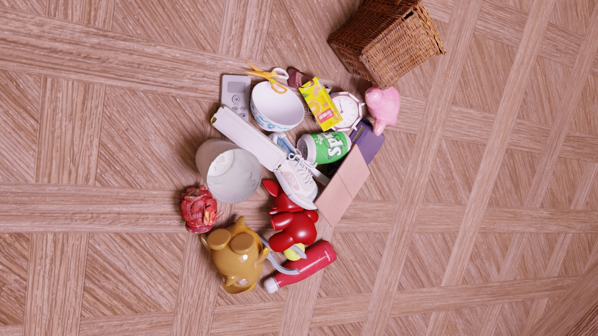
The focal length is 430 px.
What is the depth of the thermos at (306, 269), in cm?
130.7
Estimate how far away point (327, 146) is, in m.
1.160
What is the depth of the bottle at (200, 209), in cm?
108.6
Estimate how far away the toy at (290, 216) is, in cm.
119.8
